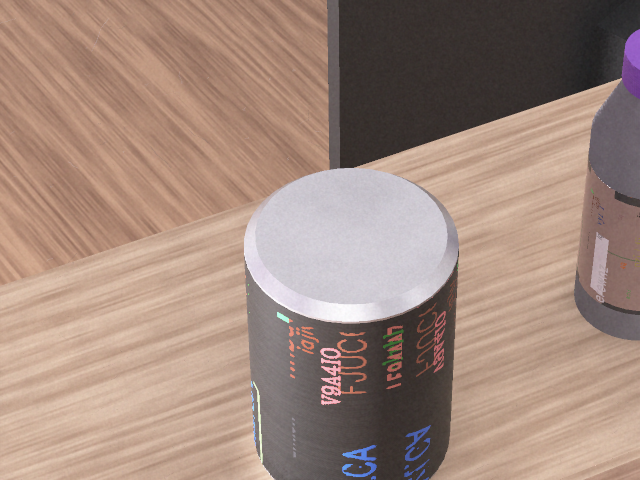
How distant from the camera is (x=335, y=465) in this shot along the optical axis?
75.6 centimetres

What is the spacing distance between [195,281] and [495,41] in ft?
1.488

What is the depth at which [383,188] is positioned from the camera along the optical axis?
74.0cm

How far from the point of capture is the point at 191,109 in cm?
172.9

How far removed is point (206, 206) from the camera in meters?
1.649

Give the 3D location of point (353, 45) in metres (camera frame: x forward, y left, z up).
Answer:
(1.137, -0.018, 0.105)

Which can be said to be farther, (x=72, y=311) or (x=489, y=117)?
(x=489, y=117)

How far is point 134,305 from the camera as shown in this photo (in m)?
0.852

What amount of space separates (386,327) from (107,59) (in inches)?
43.40

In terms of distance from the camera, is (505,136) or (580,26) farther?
(580,26)

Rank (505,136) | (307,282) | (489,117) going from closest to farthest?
(307,282)
(505,136)
(489,117)

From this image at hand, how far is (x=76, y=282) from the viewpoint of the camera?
2.827 feet

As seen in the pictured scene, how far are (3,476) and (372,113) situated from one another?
45.3 cm

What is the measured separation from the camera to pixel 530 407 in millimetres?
812

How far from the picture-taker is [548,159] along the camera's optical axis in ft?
2.983

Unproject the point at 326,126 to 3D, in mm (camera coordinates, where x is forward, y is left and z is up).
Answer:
(1712, -5, 92)

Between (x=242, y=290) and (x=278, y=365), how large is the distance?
0.129 meters
